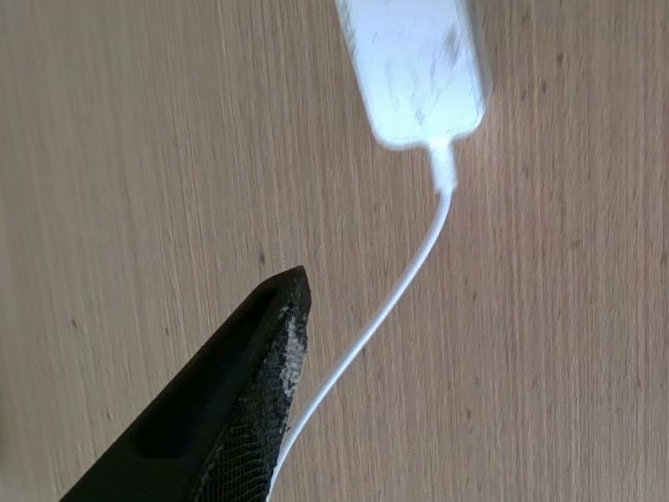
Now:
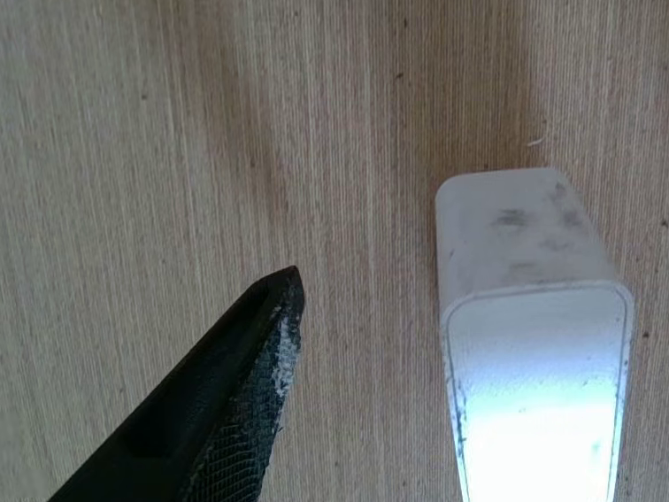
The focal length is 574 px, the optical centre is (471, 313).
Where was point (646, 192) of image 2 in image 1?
out of view
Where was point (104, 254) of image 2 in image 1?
out of view
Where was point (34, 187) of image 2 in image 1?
out of view
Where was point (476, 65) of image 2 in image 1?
out of view
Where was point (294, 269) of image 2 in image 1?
on the gripper
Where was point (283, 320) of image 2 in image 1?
on the gripper
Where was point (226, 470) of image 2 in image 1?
on the gripper
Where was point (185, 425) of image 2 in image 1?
on the gripper
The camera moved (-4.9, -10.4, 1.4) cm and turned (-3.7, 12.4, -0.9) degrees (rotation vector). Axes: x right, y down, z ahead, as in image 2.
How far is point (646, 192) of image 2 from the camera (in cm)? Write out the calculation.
In image 1: out of view, so can't triangulate
Depth ≈ 13.3 cm
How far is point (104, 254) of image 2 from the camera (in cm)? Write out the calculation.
In image 1: out of view, so can't triangulate
Depth ≈ 13.1 cm
